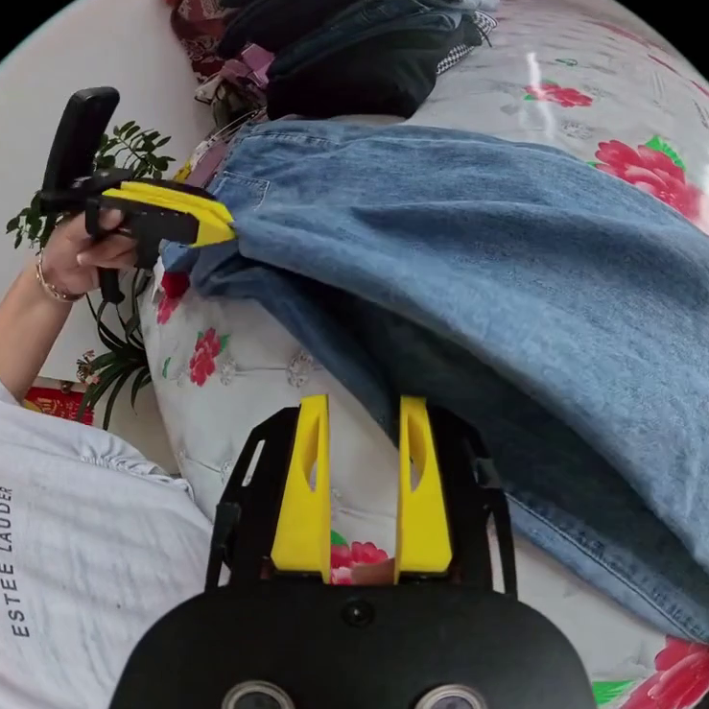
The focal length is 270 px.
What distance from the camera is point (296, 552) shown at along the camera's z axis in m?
0.05

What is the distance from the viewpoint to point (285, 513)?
0.209 ft

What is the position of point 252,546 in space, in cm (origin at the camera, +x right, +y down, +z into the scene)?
(-2.6, 4.8, 5.4)

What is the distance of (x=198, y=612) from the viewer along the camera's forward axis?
0.106 feet

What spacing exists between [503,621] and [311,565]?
46mm

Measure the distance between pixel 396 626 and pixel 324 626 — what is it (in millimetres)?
14

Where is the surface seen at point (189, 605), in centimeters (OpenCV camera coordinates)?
(-3.5, 5.1, 3.3)

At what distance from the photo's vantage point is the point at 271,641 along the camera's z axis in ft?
0.10

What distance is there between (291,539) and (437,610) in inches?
1.56

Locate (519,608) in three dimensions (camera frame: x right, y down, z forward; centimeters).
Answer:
(3.6, 5.0, 3.3)

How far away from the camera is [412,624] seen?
0.108 feet

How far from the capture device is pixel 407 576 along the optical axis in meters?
0.05

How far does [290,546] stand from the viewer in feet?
0.18

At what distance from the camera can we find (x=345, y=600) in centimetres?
3.8

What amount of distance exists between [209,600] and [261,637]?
0.58 inches

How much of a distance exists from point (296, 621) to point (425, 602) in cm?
2.6

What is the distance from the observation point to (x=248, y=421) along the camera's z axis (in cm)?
25.3
